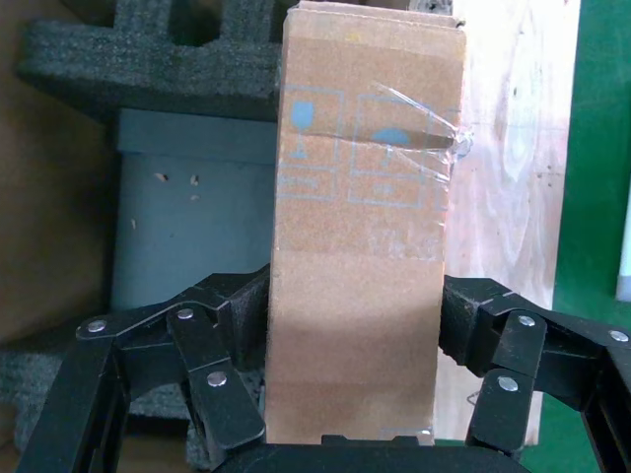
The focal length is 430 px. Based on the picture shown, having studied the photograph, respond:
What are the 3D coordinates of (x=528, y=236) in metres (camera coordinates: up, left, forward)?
(0.000, -0.186, 0.370)

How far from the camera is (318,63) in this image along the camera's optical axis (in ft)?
0.394

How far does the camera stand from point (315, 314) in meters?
0.124

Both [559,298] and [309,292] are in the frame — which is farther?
[559,298]

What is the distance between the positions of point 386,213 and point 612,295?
0.358 metres

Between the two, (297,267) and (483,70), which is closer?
(297,267)

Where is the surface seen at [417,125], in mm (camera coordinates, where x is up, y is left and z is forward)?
(31, -29, 121)

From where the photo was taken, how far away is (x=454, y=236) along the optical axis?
369 millimetres

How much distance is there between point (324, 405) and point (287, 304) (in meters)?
0.032

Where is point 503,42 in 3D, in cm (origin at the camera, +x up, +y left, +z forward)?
(16.1, -15.6, 35.3)

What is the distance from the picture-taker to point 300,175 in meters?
0.122

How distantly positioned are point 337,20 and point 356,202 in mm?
51

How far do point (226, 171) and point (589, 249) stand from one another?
33.3 centimetres

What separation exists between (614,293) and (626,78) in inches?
7.32

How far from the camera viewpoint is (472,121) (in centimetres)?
36.0

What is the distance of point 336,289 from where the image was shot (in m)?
0.124

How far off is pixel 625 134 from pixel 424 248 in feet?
1.139

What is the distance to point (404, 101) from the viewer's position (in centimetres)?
12.1

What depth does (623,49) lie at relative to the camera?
355 millimetres

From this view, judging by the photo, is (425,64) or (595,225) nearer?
(425,64)

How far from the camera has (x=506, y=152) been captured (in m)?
0.363
